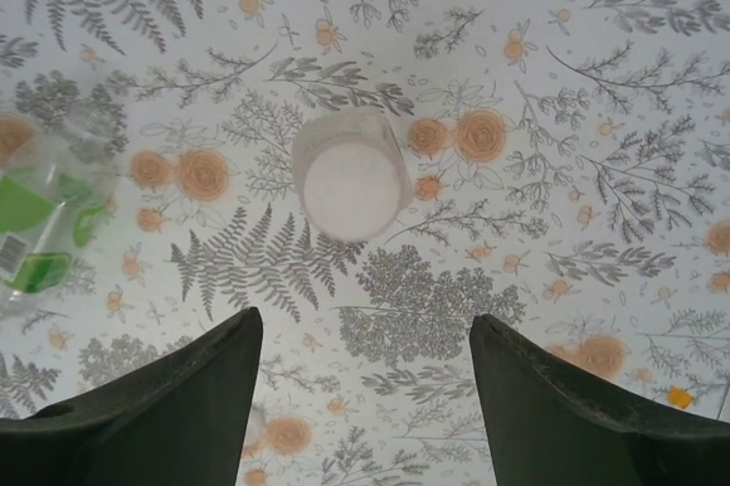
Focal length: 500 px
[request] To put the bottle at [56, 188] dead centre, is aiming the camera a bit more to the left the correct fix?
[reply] yes
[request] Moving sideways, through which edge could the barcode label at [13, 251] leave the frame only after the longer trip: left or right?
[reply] right
